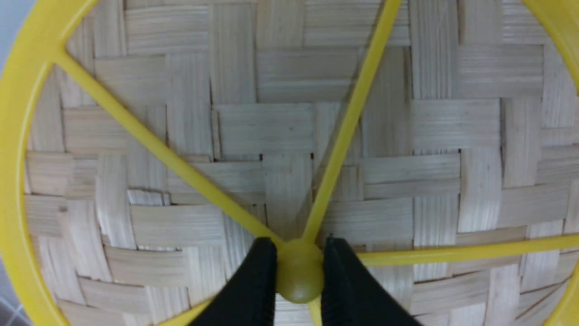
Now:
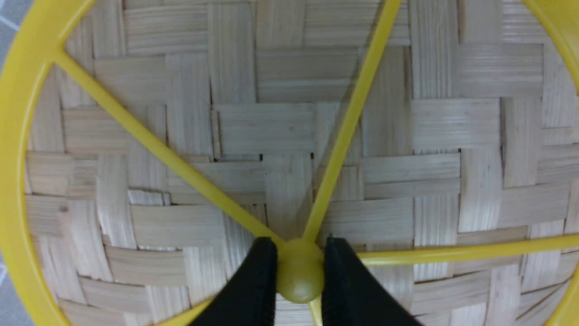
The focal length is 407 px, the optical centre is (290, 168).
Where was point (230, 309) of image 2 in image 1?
on the gripper
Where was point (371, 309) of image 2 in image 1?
on the gripper
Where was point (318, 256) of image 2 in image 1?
on the gripper
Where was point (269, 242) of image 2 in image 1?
on the gripper
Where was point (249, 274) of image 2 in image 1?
on the gripper
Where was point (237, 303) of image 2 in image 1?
on the gripper
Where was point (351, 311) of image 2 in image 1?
on the gripper
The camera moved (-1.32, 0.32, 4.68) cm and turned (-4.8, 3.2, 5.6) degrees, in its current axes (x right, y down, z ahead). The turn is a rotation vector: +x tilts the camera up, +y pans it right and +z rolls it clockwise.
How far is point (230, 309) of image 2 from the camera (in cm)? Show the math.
In image 1: it moves with the camera, so can't triangulate
Estimated depth ≈ 7.9 cm
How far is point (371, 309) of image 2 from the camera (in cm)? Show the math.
In image 1: it moves with the camera, so can't triangulate
Estimated depth ≈ 8.0 cm
